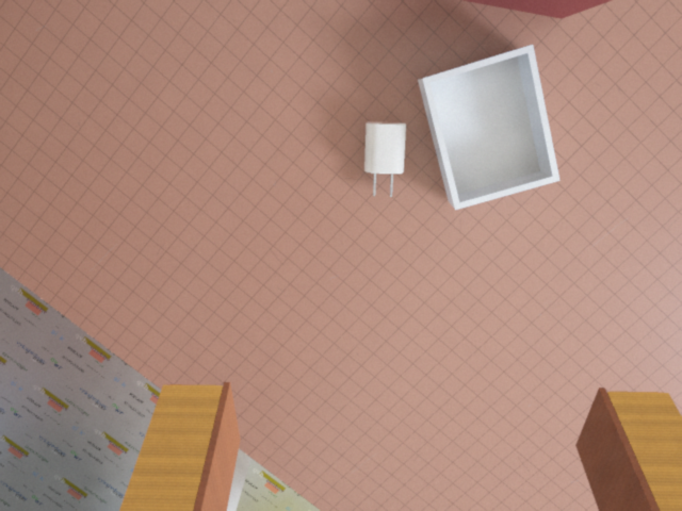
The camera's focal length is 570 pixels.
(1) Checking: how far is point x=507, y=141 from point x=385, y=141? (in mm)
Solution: 93
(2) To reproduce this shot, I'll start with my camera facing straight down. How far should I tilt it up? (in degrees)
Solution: 16
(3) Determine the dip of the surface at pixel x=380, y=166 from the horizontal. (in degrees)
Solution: 2
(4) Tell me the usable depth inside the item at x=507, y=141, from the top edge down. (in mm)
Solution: 29
